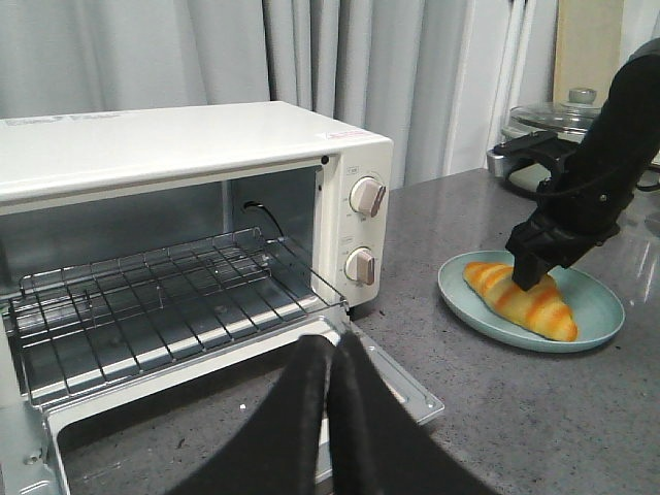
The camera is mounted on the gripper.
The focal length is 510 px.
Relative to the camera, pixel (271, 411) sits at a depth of 3.1 in.
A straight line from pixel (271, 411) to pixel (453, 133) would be 38.7 in long.
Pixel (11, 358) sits 13.8 in from the camera.
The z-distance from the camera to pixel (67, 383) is 14.9 in.
